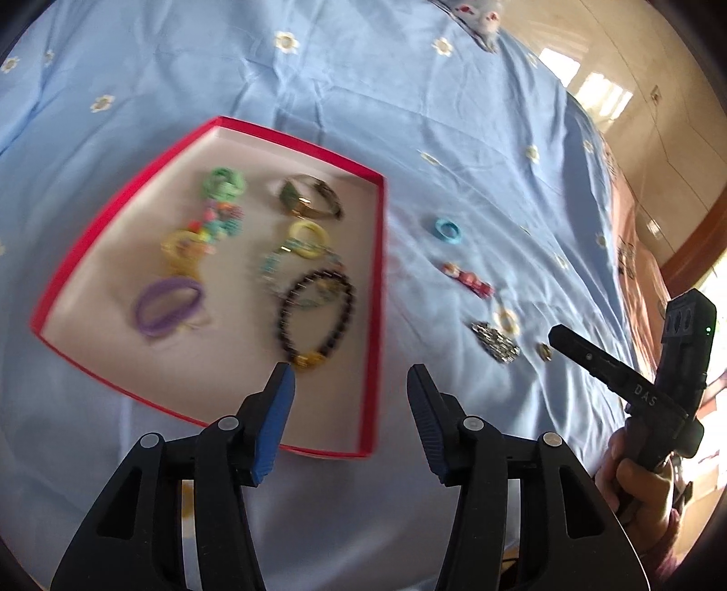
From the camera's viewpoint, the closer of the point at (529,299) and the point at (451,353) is the point at (451,353).
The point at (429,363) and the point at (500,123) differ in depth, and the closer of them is the point at (429,363).
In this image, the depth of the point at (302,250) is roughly 8.6 in.
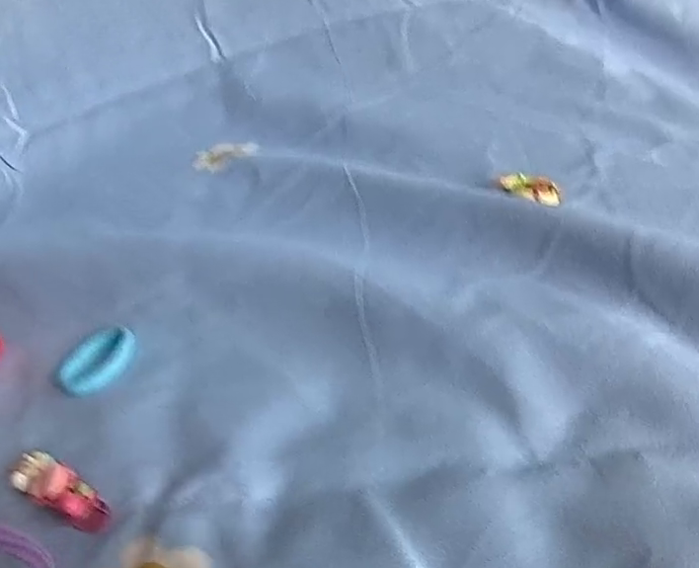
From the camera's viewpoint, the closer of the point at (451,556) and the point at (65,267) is the point at (451,556).
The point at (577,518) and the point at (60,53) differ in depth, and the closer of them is the point at (577,518).
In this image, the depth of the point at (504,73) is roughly 15.6 in.
